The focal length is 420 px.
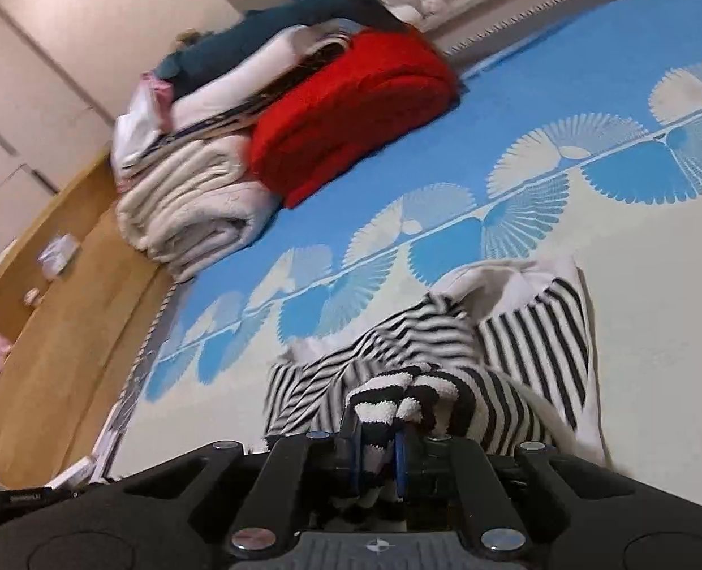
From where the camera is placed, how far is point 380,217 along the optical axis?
799 millimetres

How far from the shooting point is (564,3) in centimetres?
97.5

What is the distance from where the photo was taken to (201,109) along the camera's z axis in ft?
3.725

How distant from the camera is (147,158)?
1.200 meters

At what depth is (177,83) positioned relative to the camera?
3.859 ft

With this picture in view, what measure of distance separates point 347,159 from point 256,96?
32.2cm

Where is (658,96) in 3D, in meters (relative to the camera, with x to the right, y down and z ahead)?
(0.467, -0.307, 0.482)

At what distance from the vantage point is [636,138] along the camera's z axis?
1.537 ft

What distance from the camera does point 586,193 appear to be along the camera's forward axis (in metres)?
0.478

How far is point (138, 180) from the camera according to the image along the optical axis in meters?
1.272

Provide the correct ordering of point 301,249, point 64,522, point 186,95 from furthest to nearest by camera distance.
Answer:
point 186,95 → point 301,249 → point 64,522

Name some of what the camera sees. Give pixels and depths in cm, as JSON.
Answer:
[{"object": "shelf", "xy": [33, 289], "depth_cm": 110.6}]

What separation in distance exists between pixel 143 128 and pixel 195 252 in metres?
0.457

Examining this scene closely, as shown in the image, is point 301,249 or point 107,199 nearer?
point 301,249

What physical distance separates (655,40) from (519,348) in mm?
739

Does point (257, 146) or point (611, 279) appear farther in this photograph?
point (257, 146)

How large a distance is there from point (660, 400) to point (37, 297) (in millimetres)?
1537

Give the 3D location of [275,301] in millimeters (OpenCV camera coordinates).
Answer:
(-156, 32, 861)
